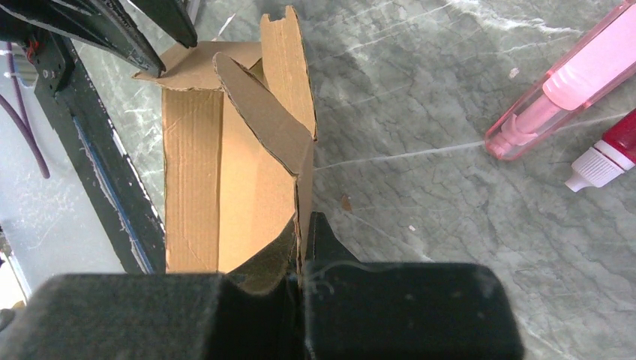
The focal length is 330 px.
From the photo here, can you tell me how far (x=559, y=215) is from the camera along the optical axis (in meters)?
0.173

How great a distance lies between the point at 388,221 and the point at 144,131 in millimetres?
280

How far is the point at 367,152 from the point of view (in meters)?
0.222

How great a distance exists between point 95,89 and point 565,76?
1.486 feet

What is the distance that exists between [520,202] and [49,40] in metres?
0.528

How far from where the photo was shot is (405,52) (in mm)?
197

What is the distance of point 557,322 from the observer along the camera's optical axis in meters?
0.183

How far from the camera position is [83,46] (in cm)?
37.9

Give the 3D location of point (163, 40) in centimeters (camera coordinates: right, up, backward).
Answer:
(-15.2, 13.1, -30.5)

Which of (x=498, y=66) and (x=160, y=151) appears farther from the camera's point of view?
(x=160, y=151)

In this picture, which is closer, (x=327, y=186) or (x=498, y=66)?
(x=498, y=66)

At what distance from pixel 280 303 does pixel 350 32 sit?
0.655 ft

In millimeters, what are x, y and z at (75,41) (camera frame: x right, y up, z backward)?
(-297, 164, -385)

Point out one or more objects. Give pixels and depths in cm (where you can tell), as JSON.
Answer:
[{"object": "box wall", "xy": [195, 187]}, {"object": "pink pen", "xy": [559, 82], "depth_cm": 15.2}]

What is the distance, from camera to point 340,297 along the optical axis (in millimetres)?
32

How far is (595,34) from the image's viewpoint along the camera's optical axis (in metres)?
0.145

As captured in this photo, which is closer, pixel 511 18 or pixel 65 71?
pixel 511 18

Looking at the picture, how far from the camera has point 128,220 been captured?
39.5 centimetres
